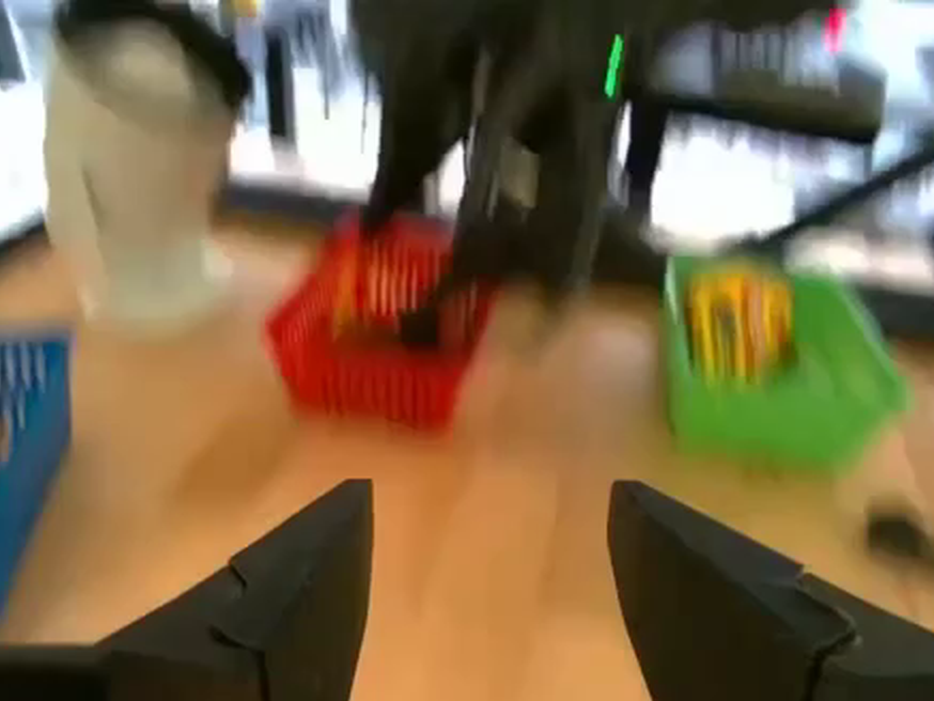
> Which side edge, left or right, could the green basket at [796, 424] reach with the shorter sideways trip?
right
> For someone facing the lens head-on, which arm, left or right, would have to reach across their body to touch the green basket at [796, 424]?
right
